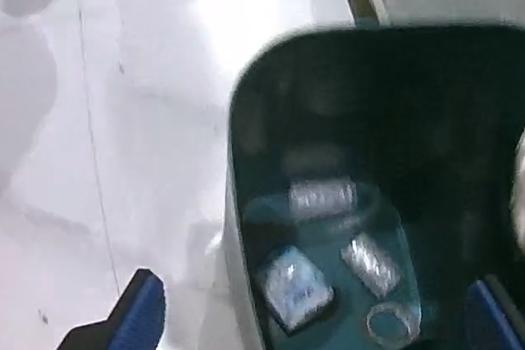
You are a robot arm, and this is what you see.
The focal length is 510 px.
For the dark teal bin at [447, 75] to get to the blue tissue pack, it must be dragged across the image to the left.
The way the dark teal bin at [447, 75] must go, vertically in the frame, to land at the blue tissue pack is down.
